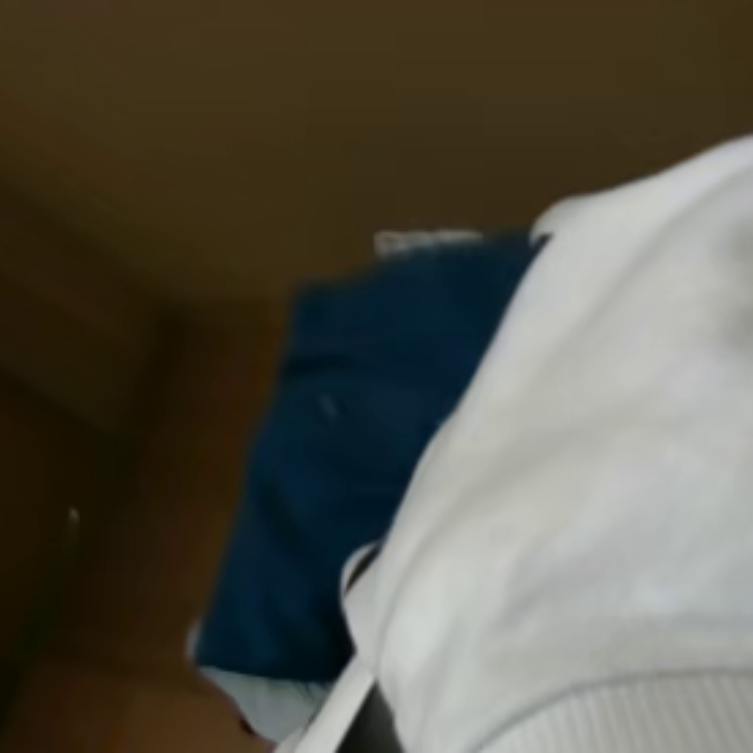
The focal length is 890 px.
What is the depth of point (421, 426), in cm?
38.5
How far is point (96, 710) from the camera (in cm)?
57.9
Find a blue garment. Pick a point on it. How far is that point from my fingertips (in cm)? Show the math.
Where the fingertips would meet: at (476, 720), depth ≈ 9.5 cm
Blue garment: at (350, 489), depth ≈ 39.3 cm
Ahead = object depth - fingertip depth = 39.3 - 9.5 = 29.8 cm
Right of the fingertips ≈ -5.9 cm
Down from the fingertips ≈ 0.3 cm
Straight-line distance = sqrt(ahead^2 + right^2 + down^2) = sqrt(29.8^2 + (-5.9)^2 + 0.3^2) = 30.4 cm
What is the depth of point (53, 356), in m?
0.646
